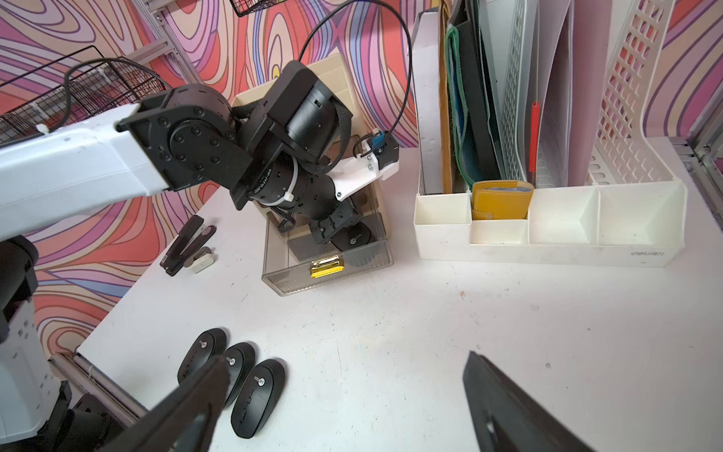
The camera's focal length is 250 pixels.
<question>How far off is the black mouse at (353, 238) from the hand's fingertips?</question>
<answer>29.4 centimeters</answer>
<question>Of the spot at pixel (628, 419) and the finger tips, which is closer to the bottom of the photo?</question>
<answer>the spot at pixel (628, 419)</answer>
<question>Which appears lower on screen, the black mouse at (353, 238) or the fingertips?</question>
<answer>the fingertips</answer>
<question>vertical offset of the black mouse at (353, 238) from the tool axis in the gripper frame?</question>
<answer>down 10.2 centimeters</answer>
